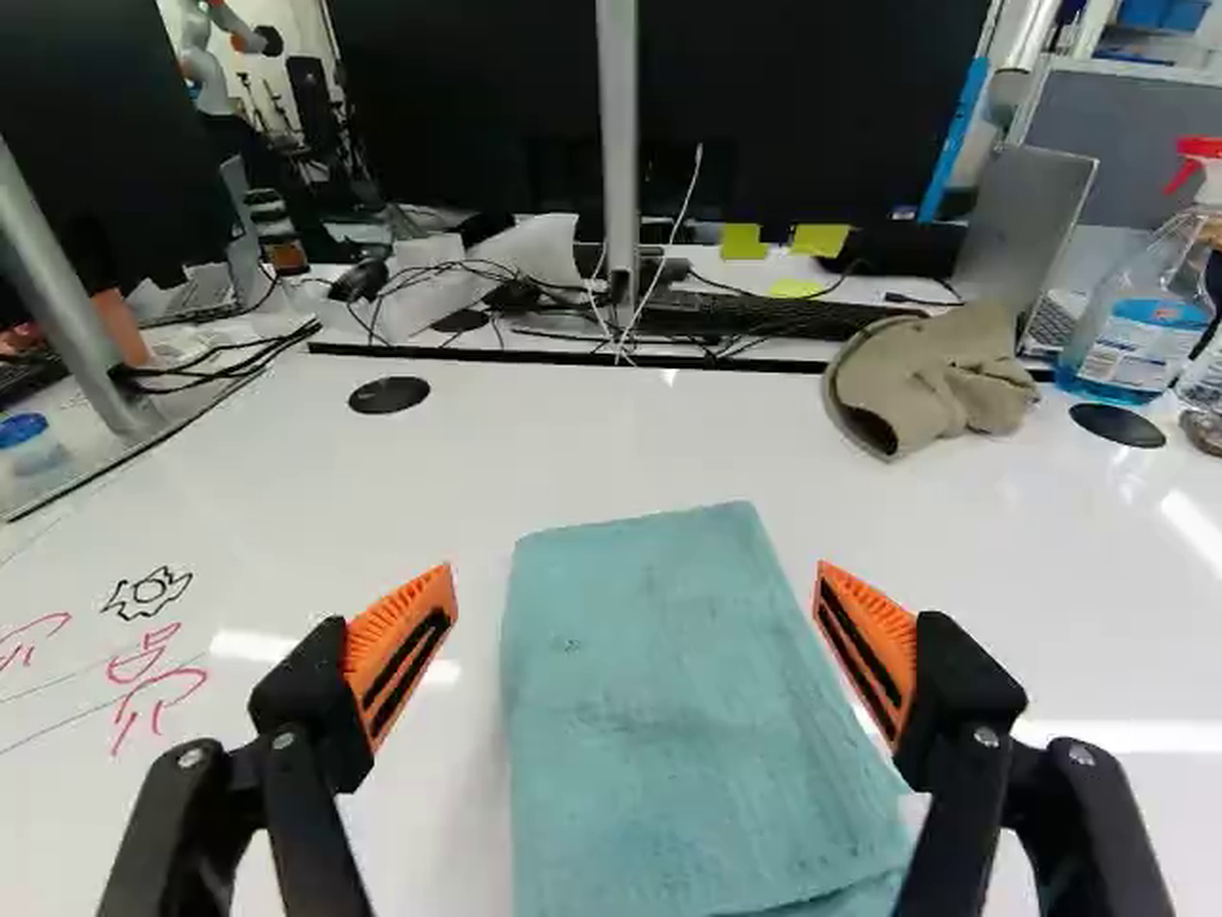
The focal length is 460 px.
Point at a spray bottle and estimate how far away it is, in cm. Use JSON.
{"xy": [1114, 352], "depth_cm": 48.6}
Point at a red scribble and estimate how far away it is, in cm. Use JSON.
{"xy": [125, 715], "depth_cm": 25.3}
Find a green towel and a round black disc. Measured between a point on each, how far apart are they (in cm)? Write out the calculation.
Green towel: pixel (697, 778), depth: about 22.0 cm
Round black disc: pixel (396, 392), depth: about 54.4 cm
Gap in the image plane: about 39.7 cm
Depth gap = 54.4 - 22.0 = 32.4 cm
Distance = sqrt(gap in the image plane^2 + depth gap^2) = sqrt(39.7^2 + 32.4^2) = 51.2 cm
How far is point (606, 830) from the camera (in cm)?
20.7
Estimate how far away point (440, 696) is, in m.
0.266
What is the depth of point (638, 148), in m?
0.524
